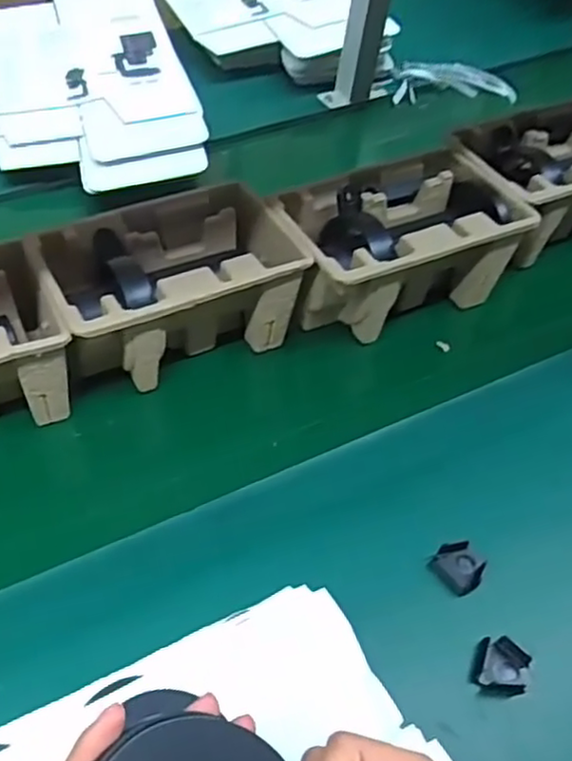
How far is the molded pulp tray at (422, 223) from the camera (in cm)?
66.7
